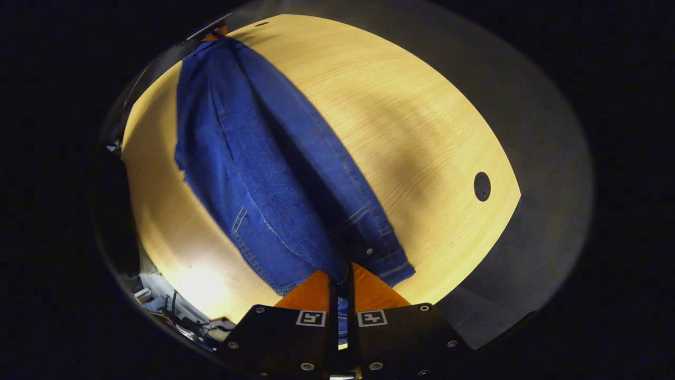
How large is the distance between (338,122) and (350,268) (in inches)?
6.81

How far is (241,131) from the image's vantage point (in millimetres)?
156

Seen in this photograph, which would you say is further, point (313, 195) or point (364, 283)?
point (313, 195)

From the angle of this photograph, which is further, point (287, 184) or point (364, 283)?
point (287, 184)

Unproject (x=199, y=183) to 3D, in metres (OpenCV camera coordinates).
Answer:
(-0.178, -0.015, 0.162)

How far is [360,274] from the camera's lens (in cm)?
11.9

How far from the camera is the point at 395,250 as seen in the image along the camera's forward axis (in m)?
0.187

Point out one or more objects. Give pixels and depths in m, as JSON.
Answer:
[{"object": "light wood-grain round table", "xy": [411, 116], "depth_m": 0.191}]

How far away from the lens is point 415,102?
0.632 ft

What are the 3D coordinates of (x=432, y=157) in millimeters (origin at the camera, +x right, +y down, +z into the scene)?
(124, -55, 194)

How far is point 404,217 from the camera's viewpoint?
0.190 meters

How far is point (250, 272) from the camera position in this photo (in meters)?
0.176

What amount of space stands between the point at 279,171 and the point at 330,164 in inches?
2.26

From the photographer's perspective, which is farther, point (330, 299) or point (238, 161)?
point (238, 161)

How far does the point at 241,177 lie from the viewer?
15.3cm

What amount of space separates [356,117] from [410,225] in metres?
0.161

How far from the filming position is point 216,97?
6.32 inches

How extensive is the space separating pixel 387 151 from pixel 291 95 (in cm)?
14.5
